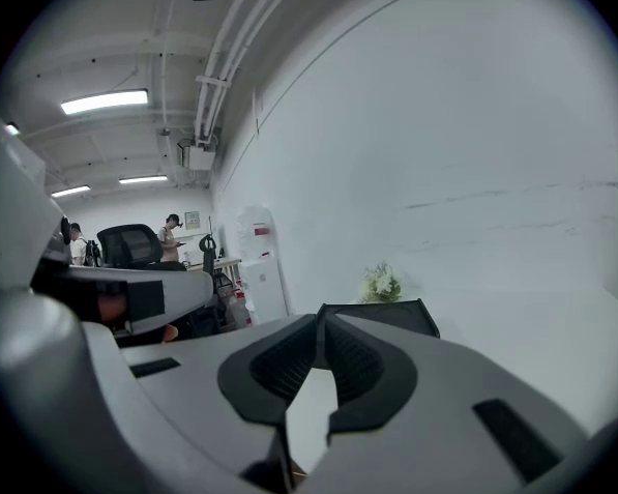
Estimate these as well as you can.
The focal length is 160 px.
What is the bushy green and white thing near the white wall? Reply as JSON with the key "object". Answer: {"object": "plant with white flowers"}
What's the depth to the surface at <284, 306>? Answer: About 1395mm.
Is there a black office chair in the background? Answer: Yes, there is a black chair in the background on the left.
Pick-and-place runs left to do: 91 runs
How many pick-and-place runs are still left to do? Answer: 91 runs
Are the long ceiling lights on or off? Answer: The ceiling lights are on.
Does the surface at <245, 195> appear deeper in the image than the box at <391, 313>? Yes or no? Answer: Yes.
